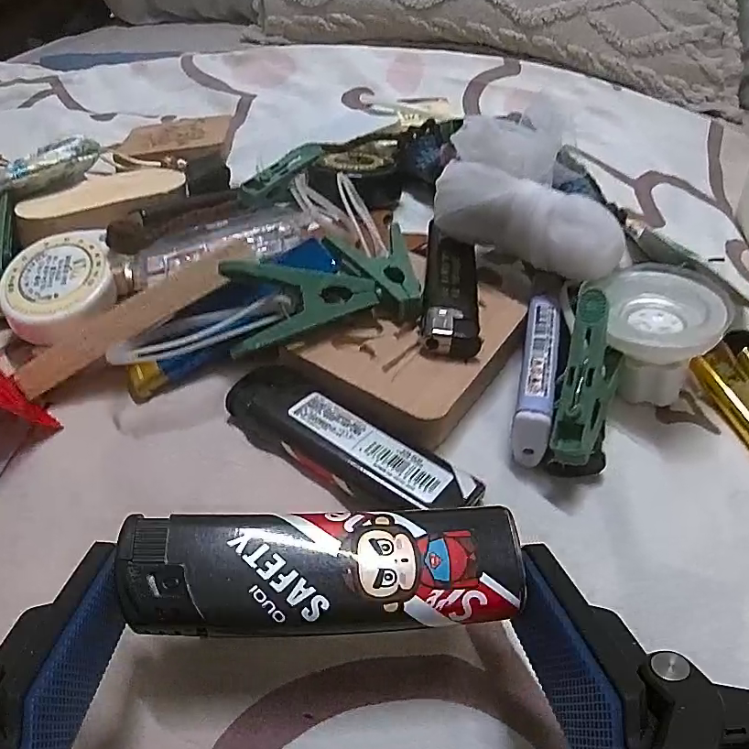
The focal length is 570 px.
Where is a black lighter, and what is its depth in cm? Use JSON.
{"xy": [321, 572], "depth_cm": 10.0}
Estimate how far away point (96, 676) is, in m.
0.088
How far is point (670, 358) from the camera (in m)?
0.153
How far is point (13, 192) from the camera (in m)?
0.238
